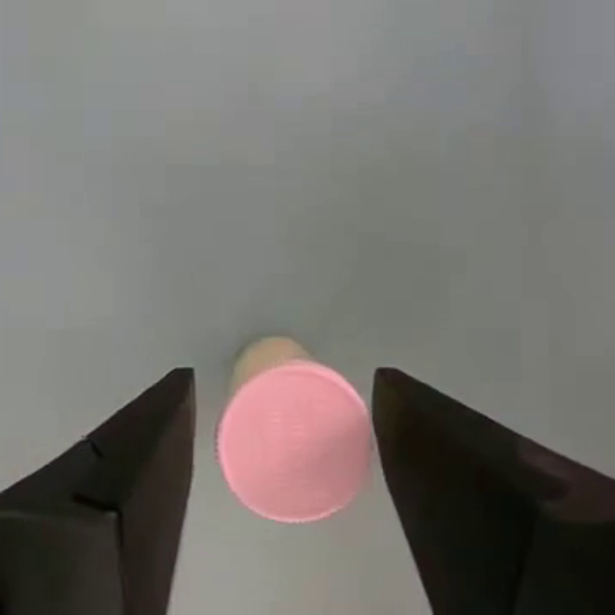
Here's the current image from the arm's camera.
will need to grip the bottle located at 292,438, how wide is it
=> 24 mm.
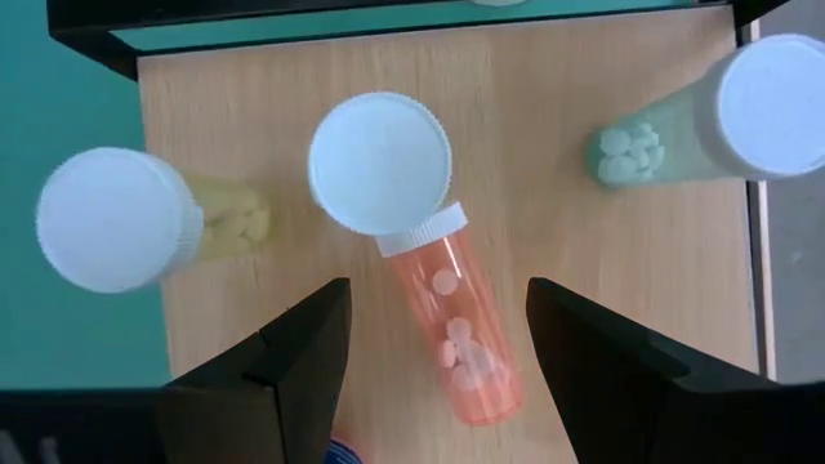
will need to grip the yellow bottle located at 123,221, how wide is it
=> 23 mm.
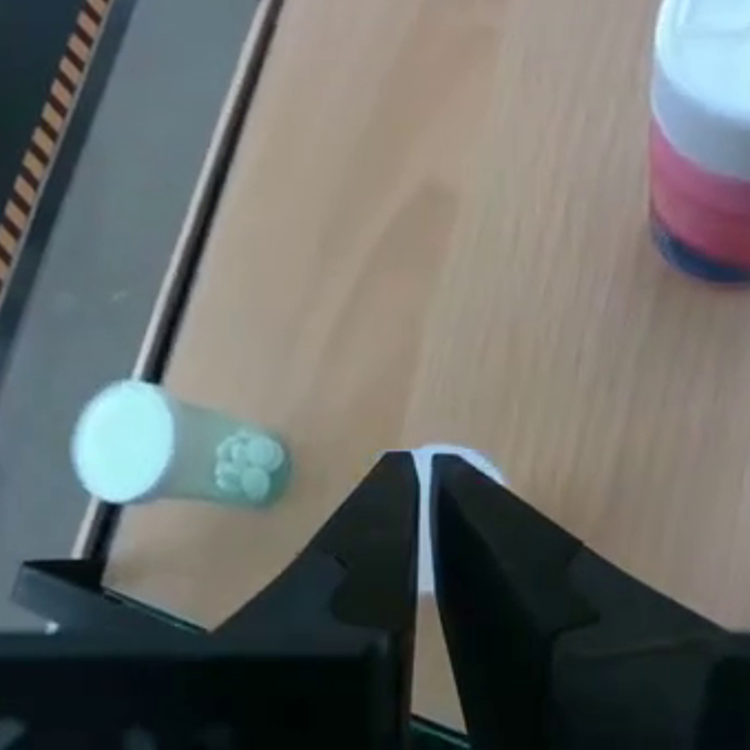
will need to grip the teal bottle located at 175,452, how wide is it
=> 23 mm.
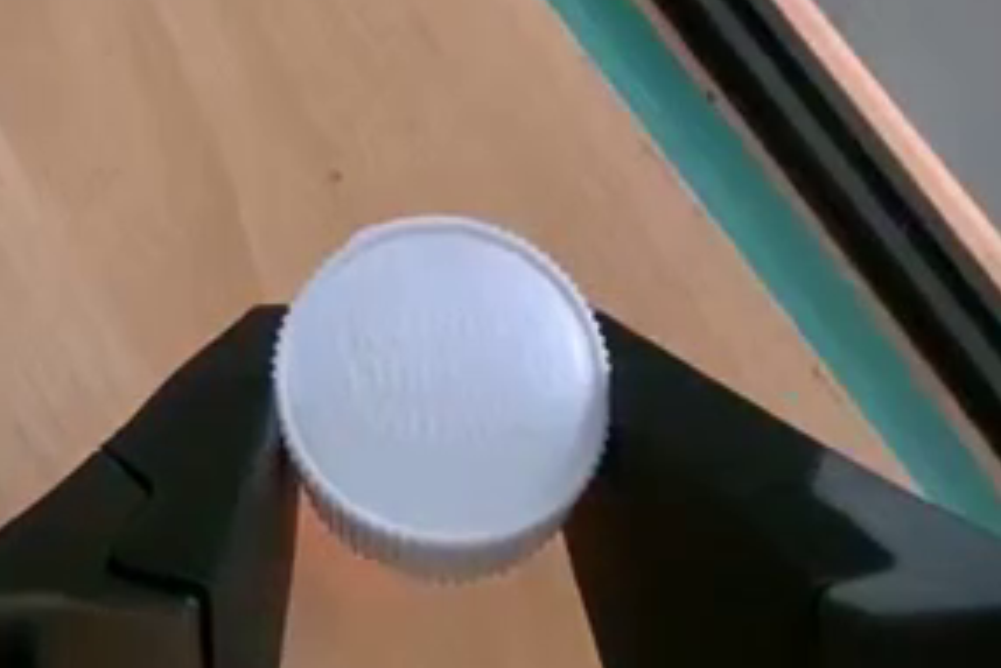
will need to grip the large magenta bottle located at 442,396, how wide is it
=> 24 mm.
